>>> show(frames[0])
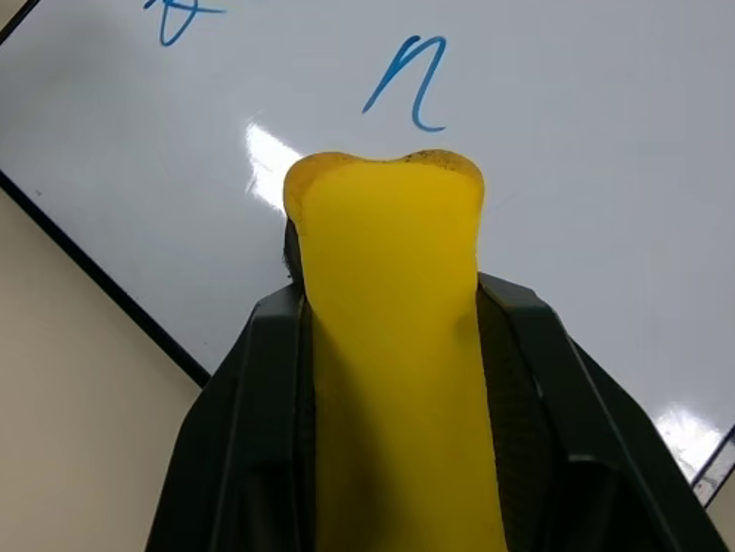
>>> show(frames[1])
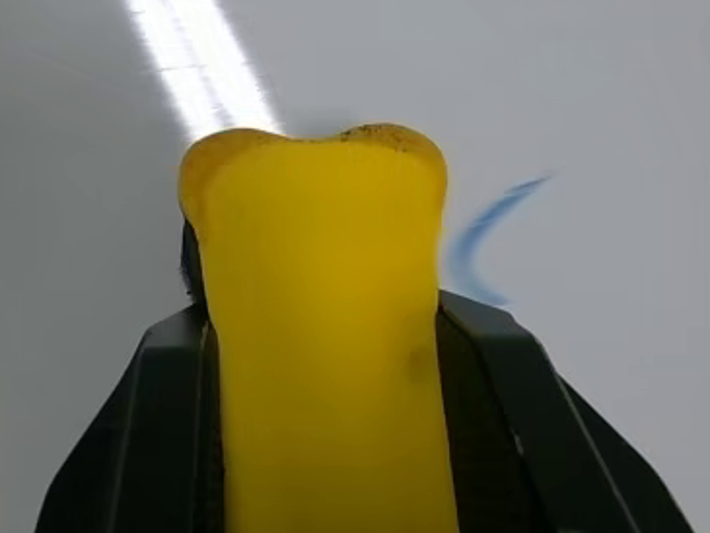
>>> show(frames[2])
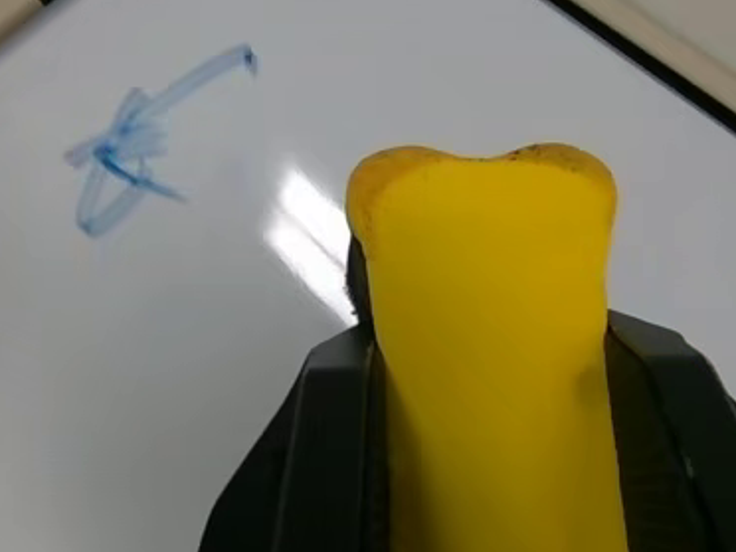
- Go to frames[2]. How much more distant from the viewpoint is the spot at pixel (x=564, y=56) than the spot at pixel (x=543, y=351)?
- approx. 0.098 m
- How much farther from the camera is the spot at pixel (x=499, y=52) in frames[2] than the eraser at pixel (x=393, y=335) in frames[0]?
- 0.097 m
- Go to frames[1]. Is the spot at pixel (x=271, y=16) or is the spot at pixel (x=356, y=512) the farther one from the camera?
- the spot at pixel (x=271, y=16)
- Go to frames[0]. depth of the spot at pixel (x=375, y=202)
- approx. 0.093 m
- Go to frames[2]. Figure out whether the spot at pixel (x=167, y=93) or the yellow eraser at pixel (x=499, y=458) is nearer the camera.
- the yellow eraser at pixel (x=499, y=458)
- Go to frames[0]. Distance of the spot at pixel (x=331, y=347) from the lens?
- approx. 0.090 m
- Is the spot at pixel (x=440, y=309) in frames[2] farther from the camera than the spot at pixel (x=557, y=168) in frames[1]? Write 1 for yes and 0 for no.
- 0
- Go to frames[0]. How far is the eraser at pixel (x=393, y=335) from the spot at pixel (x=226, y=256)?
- approx. 0.104 m
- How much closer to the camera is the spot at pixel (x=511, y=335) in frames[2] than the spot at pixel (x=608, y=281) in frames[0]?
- 0.079 m
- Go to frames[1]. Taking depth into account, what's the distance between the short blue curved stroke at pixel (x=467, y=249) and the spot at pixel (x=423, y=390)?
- approx. 0.040 m
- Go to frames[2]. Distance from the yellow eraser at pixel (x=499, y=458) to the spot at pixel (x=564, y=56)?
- approx. 0.128 m
